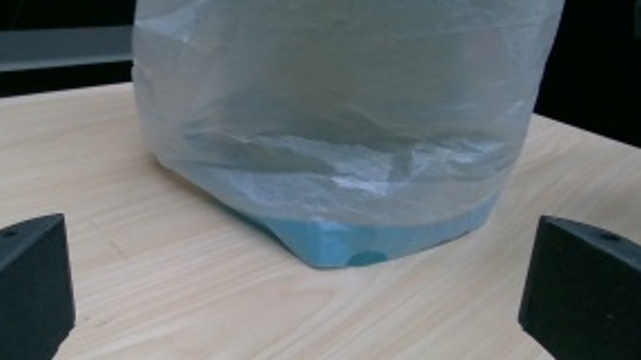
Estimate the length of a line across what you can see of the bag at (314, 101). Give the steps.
Physical span ~ 24.5 cm
Endpoints: (136, 101), (535, 101)
Span in pixels = 535 - 136 = 399 px
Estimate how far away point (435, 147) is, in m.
0.267
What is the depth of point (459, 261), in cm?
29.4
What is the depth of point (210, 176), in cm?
30.2
